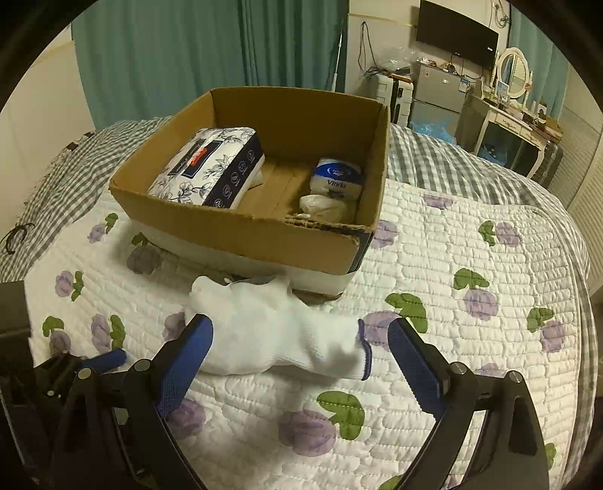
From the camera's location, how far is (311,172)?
286 mm

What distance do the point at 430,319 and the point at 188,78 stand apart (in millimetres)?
1660

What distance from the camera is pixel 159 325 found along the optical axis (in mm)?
184

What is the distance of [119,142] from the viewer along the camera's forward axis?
0.420m

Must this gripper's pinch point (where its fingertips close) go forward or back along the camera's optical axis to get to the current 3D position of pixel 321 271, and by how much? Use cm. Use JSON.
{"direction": "forward", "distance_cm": 2.4}

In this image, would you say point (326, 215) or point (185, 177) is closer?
point (185, 177)

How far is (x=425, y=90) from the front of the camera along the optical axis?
115.1 centimetres

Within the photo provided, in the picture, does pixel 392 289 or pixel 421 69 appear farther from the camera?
pixel 421 69

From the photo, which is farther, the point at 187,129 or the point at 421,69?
the point at 421,69

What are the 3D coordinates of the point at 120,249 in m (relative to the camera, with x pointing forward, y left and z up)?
(0.235, 0.232, 0.005)

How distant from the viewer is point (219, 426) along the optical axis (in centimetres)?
13.8

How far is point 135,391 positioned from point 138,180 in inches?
7.71

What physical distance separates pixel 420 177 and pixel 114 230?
0.455 metres

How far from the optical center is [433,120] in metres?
1.301

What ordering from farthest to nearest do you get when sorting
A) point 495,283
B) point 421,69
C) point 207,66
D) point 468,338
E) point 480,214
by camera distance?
point 207,66 > point 421,69 > point 480,214 > point 495,283 > point 468,338

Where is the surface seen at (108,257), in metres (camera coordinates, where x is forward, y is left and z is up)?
(0.228, 0.251, -0.006)

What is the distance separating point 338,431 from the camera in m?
0.135

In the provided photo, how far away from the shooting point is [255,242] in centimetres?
14.0

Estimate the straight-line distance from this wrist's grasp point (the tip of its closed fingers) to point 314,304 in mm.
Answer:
74

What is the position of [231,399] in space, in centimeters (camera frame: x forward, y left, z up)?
(15.0, 5.4, -11.5)

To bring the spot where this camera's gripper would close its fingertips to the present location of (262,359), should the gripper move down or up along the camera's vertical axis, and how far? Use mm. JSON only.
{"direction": "down", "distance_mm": 29}

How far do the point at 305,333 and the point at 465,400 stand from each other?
10.4cm

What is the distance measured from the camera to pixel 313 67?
155.0 centimetres

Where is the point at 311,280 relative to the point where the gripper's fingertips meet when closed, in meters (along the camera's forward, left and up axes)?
(0.040, -0.007, 0.016)

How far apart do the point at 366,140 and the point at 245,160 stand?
141 mm

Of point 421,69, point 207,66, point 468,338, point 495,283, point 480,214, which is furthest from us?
point 207,66
